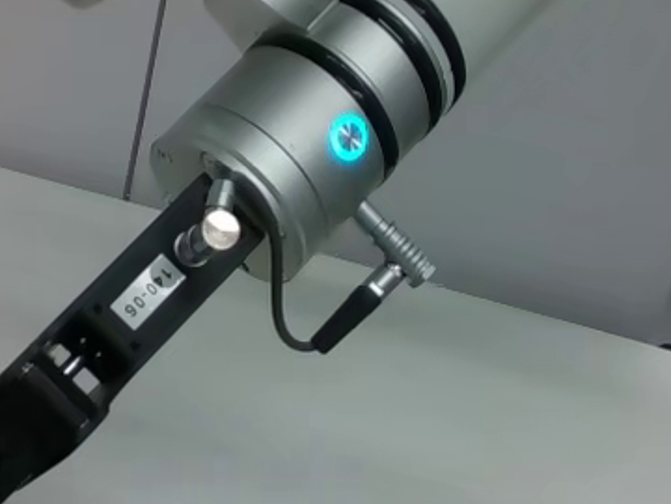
pixel <21, 286> vs pixel <651, 111> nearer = pixel <21, 286>
nearer to lens (pixel <383, 465> / pixel <179, 86>) = pixel <383, 465>
less depth (pixel <146, 168> vs pixel <265, 469>) = pixel <265, 469>
